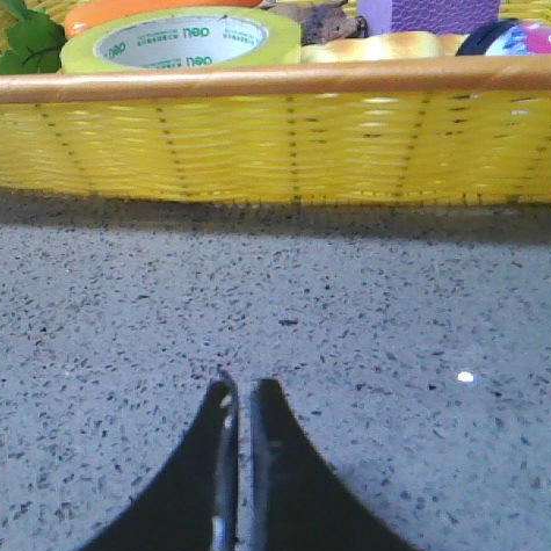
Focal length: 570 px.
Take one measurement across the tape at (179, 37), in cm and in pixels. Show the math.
Actual size ≈ 11.0 cm
Edge pixels: (66, 43), (301, 32)
Apparent size = √((301 − 66)² + (43 − 32)²) = 235 px
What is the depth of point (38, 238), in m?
0.247
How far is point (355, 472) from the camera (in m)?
0.151
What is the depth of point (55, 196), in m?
0.273
